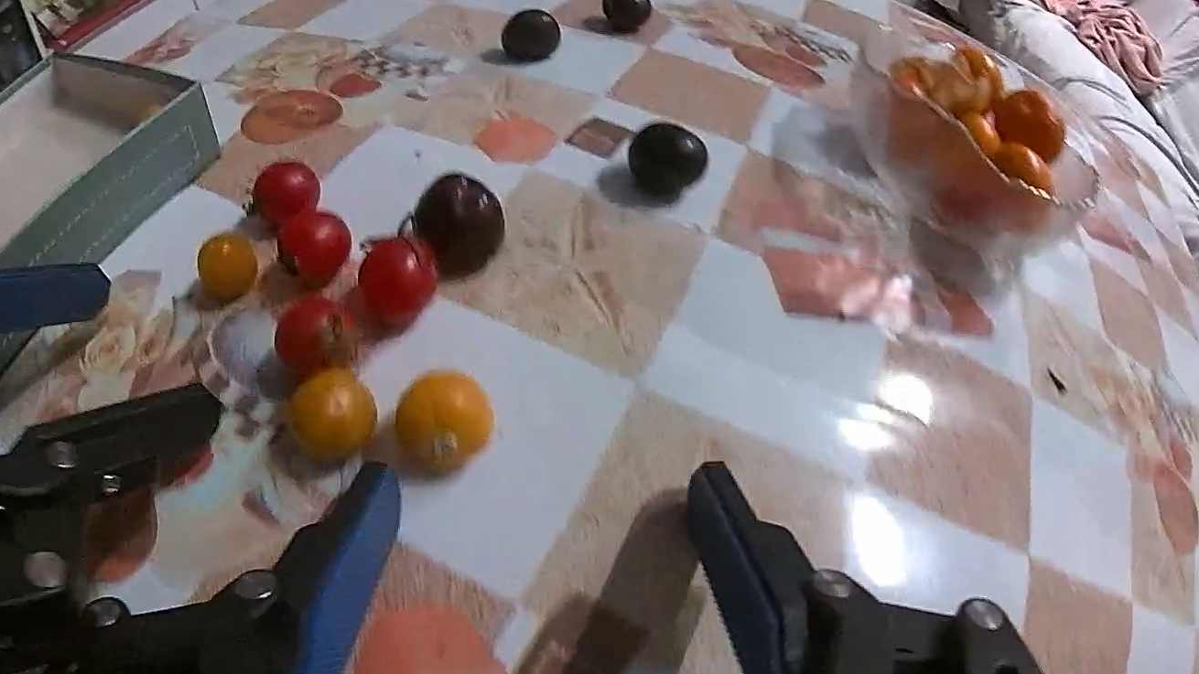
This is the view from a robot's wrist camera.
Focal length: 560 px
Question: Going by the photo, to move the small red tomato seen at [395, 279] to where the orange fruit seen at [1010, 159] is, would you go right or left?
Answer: right

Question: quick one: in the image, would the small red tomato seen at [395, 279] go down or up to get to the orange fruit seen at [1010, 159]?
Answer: up

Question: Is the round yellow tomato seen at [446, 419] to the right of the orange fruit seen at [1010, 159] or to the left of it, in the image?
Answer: left

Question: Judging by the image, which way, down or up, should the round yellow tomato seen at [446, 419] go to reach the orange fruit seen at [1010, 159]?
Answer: up

